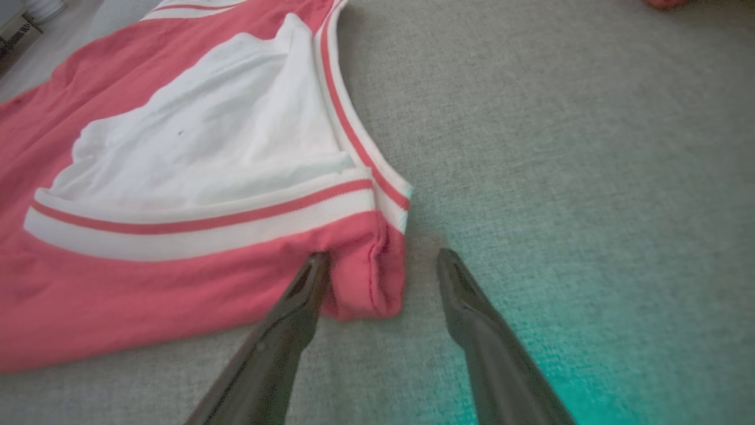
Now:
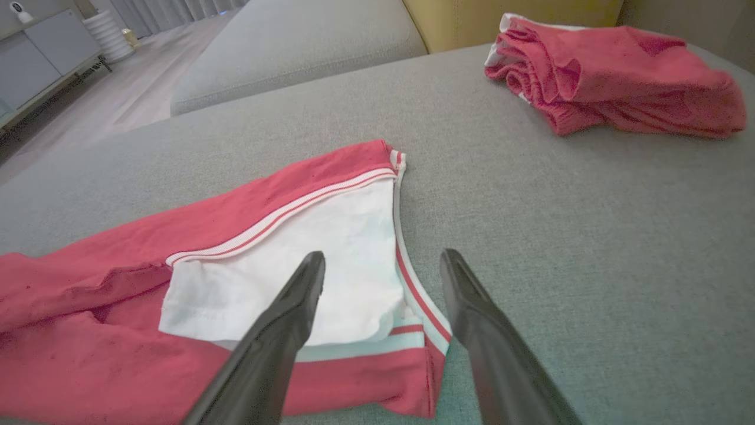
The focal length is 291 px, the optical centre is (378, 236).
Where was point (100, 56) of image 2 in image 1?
[26, 15]
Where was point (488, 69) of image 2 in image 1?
out of view
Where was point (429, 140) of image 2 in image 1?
[435, 35]
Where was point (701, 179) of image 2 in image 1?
out of view
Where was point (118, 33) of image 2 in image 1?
out of view
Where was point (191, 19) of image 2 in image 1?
out of view
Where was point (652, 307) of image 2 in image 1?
out of view
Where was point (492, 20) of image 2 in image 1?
out of view
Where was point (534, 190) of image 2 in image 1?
[642, 104]
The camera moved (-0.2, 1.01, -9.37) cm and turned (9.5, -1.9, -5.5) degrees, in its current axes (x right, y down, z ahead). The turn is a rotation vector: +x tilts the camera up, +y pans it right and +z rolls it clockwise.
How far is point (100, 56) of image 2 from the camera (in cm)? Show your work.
Match in image 1: (26, 15)
Lens distortion: too large to triangulate
Depth by eye ≈ 239.1 cm
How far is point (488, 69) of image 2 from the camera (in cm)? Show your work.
Match in image 1: out of view, so can't triangulate
Depth by eye ≈ 29.2 cm
